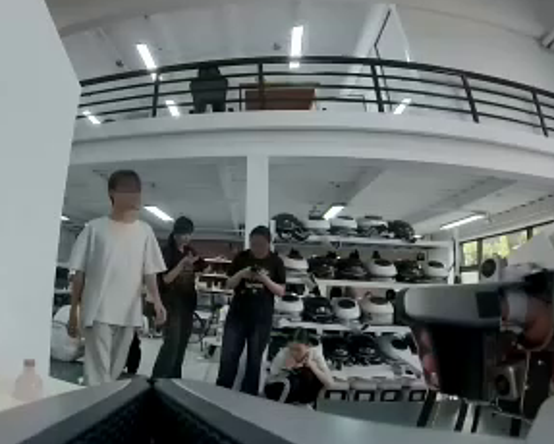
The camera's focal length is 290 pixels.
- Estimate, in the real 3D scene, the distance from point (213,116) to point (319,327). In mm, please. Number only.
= 2518
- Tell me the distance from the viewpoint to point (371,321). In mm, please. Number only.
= 3323
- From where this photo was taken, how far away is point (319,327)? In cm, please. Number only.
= 307.5
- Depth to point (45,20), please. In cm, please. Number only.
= 83.7
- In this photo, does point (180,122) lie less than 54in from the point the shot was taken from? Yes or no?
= No
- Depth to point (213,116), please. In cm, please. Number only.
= 311.7
